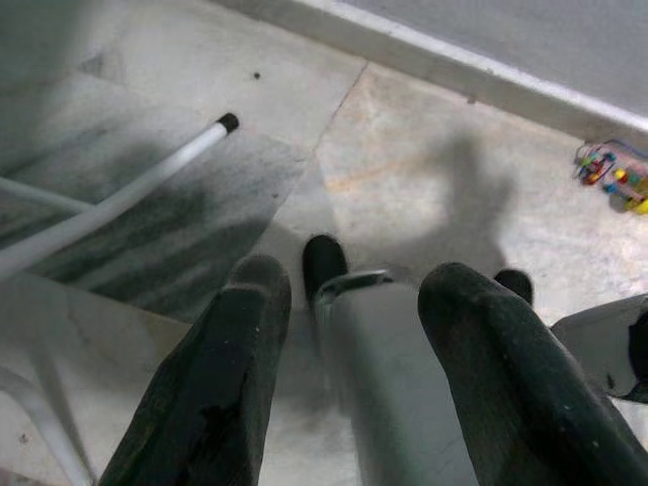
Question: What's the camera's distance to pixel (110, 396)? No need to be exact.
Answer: The depth of pixel (110, 396) is 616 mm.

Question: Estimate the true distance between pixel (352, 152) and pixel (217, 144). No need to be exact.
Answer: The straight-line distance between pixel (352, 152) and pixel (217, 144) is 217 mm.

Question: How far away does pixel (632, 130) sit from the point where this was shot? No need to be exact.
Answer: Pixel (632, 130) appears at a camera distance of 586 mm.

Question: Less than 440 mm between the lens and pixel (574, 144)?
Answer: No

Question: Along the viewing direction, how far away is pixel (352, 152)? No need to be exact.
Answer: From where the picture was taken, pixel (352, 152) is about 666 mm away.

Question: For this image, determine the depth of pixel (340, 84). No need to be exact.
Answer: The image puts pixel (340, 84) at a depth of 666 mm.

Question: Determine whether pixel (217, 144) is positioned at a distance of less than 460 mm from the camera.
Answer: No

